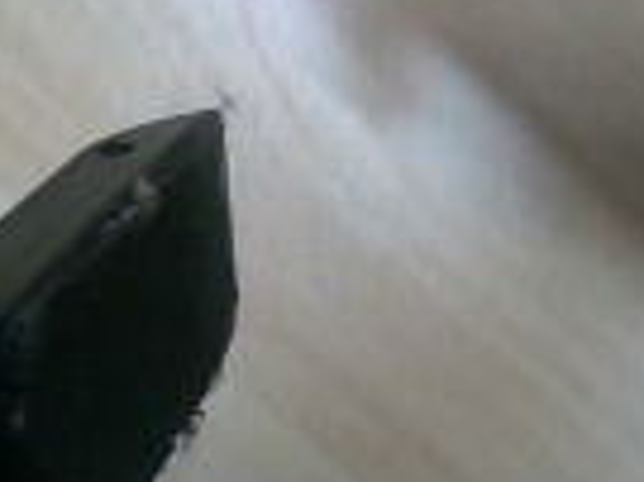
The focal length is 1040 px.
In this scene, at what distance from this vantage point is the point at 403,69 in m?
0.13

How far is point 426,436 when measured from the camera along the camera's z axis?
0.15 m

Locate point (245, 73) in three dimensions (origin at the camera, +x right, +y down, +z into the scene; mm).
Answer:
(-9, -21, 133)

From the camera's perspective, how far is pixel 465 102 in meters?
0.13

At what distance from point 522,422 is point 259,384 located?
0.123 ft

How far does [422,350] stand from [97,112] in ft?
0.17

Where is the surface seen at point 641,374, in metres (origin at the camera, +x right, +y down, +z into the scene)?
(0.043, 0.018, 0.137)

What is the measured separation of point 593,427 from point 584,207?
34 mm

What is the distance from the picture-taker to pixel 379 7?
0.12 meters

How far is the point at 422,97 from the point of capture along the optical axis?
0.13 meters

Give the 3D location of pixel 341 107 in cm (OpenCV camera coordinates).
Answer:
(0.3, -1.7, 13.1)

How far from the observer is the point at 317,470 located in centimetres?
15.9

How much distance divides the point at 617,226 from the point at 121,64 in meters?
0.07

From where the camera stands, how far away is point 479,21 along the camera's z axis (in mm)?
121

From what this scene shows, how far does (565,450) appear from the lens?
0.480ft

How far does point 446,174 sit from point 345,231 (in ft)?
0.05

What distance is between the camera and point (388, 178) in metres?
0.13
